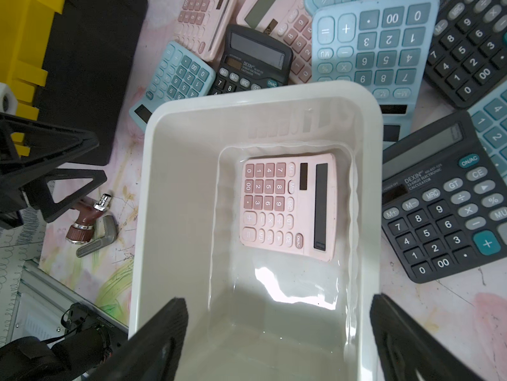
- For the black calculator at (452, 203) to come early in a sideways sweep across the picture, which side should the sweep start on, right or left?
- Right
- Moving leftward in the image from the pink calculator at (288, 203), is the gripper heading toward or away from the black calculator at (452, 203)?
- Away from
